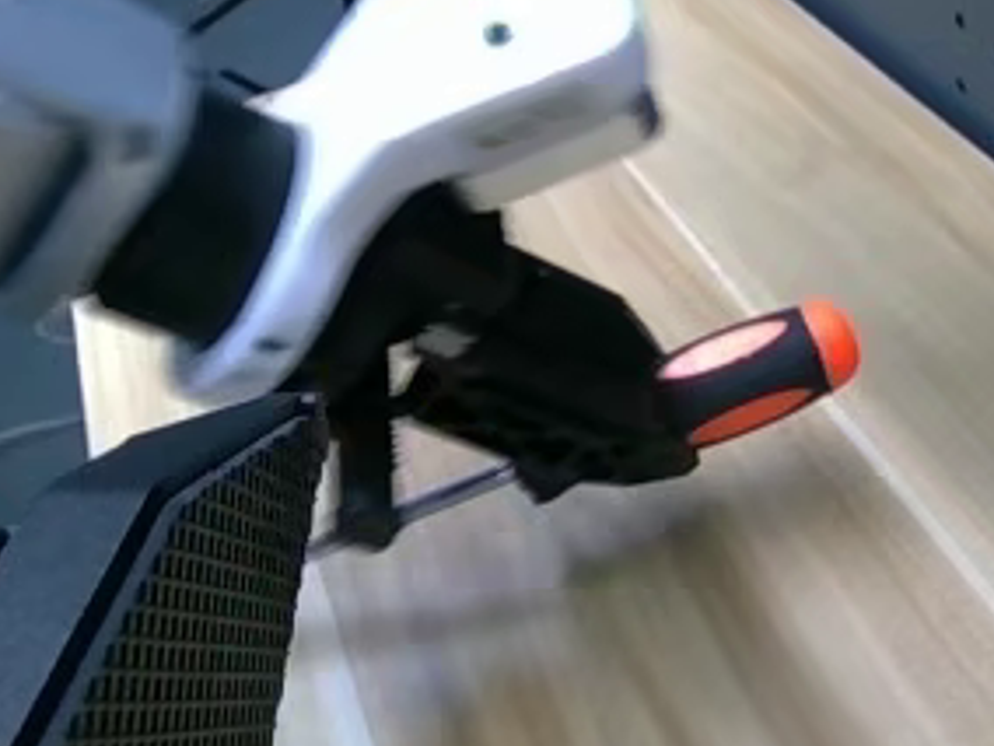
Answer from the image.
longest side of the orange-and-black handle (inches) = 2
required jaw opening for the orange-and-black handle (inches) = 1
